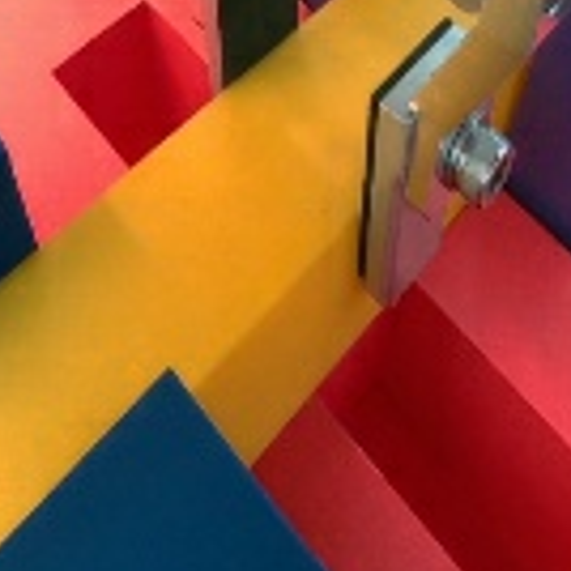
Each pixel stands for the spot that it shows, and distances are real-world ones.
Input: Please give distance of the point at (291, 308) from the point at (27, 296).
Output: around 4.6 cm
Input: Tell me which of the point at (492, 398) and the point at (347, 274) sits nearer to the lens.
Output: the point at (347, 274)
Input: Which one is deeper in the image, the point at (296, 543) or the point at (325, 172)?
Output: the point at (325, 172)
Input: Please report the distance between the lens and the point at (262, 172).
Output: around 12.9 cm
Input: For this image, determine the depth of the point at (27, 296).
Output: around 11.4 cm
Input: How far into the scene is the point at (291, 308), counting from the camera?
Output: around 12.0 cm
